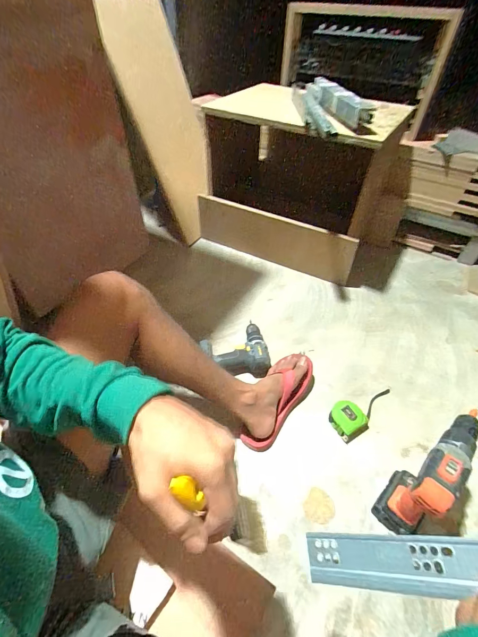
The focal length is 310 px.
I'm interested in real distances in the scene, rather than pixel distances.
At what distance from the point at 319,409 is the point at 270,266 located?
56.2 cm

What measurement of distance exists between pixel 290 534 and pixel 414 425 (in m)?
0.39

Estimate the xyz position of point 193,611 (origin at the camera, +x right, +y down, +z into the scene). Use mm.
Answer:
(-68, 438, 464)

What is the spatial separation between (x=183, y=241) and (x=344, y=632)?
4.118 feet

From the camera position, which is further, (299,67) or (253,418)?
(299,67)

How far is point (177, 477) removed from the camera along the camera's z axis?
0.25 m

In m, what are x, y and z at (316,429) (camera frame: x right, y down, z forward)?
(0.189, 0.271, 0.761)

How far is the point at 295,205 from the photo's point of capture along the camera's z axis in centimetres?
107.3

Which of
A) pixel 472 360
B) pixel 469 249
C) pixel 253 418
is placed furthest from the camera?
pixel 469 249

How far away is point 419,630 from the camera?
493 mm

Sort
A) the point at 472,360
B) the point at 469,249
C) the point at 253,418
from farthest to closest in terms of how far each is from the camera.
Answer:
the point at 469,249 → the point at 472,360 → the point at 253,418

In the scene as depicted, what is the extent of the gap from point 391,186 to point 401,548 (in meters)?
1.10

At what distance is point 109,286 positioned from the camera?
1.710ft

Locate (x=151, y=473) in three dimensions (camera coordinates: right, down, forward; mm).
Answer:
(-73, 129, 257)

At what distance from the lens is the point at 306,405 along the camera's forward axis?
2.624 ft

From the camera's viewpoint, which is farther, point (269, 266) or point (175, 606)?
point (269, 266)

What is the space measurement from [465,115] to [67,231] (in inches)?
53.48

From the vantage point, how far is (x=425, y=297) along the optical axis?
104.8cm

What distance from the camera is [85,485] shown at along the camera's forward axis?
482 millimetres

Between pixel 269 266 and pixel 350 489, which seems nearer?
pixel 350 489

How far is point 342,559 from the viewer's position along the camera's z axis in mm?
322

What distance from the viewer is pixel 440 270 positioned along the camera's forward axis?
1141 mm

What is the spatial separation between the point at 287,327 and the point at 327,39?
97.3 cm
